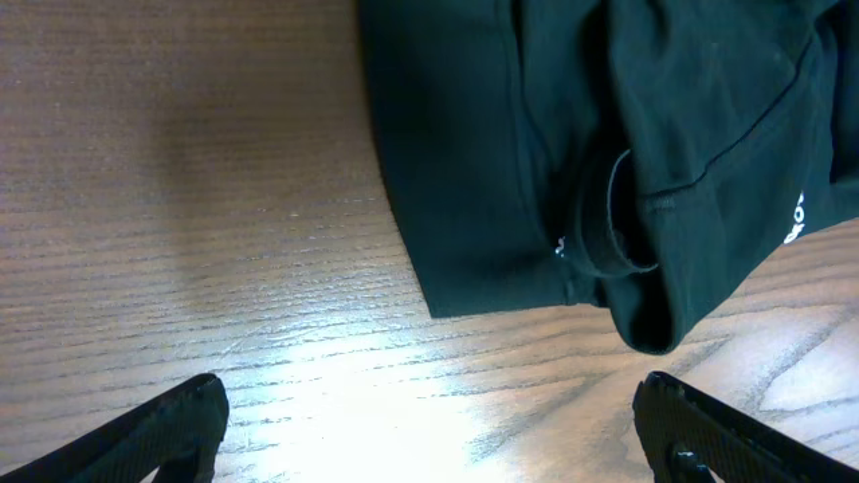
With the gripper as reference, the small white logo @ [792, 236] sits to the right.
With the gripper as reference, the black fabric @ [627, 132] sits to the right.
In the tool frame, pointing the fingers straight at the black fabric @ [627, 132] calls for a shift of 8.4 cm right and 3.3 cm up.
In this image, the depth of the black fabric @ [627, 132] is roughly 18.7 cm.
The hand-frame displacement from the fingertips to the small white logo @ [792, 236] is 18.9 cm right, 2.5 cm down and 13.4 cm forward.
